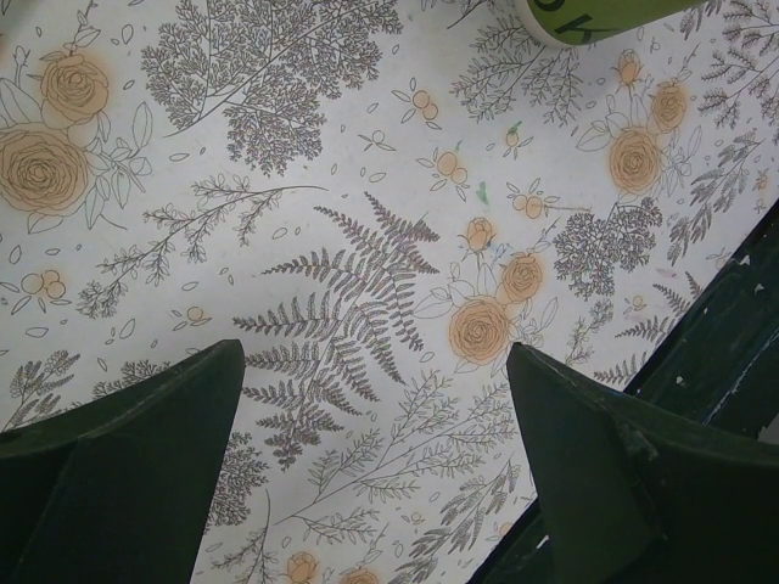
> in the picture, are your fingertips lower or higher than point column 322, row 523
The fingertips are higher in the picture.
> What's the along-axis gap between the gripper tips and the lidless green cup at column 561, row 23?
The forward offset of the lidless green cup at column 561, row 23 from the gripper's fingertips along the tool axis is 18.1 centimetres.
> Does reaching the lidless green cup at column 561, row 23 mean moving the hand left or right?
The lidless green cup at column 561, row 23 lies to the gripper's right.
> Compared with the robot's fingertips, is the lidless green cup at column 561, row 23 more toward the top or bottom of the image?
The lidless green cup at column 561, row 23 is closer to the top edge than the robot's fingertips.
